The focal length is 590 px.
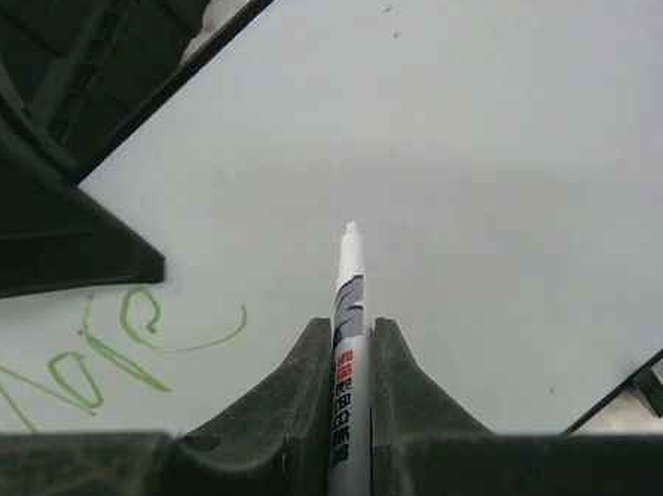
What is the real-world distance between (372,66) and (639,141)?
145mm

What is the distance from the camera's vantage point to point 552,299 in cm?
31.5

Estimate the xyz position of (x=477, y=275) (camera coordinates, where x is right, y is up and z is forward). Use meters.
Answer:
(0.077, -0.014, 0.301)

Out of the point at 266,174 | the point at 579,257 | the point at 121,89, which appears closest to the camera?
the point at 266,174

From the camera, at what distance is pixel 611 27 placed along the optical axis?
259 millimetres

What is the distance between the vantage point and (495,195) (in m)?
0.282

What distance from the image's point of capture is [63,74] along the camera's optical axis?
0.525m

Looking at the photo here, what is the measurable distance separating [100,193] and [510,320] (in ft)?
0.703

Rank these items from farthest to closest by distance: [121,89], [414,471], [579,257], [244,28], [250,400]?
[121,89] > [579,257] > [244,28] > [250,400] > [414,471]

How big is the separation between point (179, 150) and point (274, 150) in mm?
39

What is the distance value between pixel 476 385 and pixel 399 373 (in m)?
0.240

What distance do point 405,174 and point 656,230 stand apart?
0.497ft

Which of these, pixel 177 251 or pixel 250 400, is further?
pixel 177 251

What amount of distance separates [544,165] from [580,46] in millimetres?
57

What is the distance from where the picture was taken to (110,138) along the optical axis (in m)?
0.242

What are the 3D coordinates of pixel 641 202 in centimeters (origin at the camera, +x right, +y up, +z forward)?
(16.5, 2.4, 29.8)

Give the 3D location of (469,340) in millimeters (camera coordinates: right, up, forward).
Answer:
(76, -51, 316)

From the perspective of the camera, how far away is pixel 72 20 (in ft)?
1.734

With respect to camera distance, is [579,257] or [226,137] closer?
[226,137]

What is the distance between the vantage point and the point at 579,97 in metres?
0.269

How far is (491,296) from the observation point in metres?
0.308

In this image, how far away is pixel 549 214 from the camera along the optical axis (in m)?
0.291

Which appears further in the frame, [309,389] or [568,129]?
[568,129]
